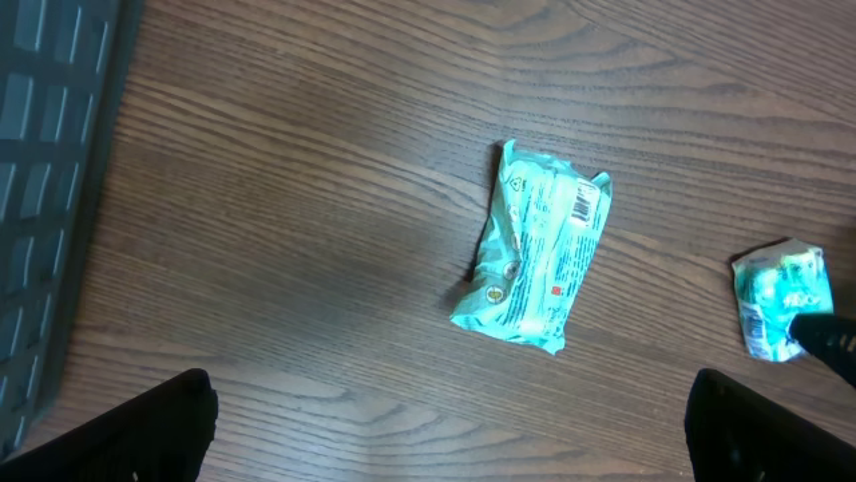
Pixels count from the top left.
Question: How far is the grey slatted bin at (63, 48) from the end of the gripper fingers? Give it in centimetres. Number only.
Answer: 22

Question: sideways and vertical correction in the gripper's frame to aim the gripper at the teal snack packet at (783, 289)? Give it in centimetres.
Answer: 24 to the right; 8 down

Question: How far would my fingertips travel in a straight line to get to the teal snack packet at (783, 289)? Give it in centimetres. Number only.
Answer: 31

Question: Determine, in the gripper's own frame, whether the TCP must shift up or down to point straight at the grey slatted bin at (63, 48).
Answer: up

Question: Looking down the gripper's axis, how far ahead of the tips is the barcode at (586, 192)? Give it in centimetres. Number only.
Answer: 19

